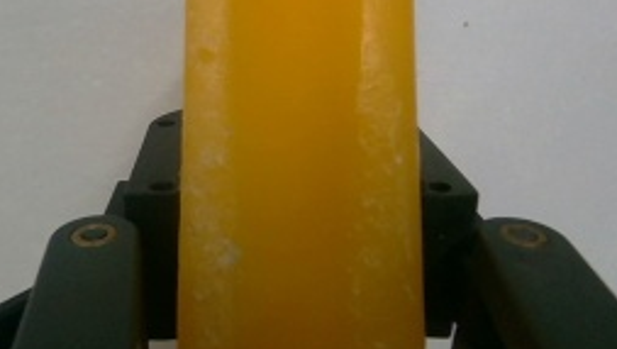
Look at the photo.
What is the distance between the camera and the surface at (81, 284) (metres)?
0.064
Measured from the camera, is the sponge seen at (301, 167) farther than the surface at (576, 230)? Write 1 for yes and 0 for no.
0
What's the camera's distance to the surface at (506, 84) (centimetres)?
15.9
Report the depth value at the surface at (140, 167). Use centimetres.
8.8
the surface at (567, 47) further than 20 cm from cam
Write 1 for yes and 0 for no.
0
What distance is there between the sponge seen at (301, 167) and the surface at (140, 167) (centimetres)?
3.1
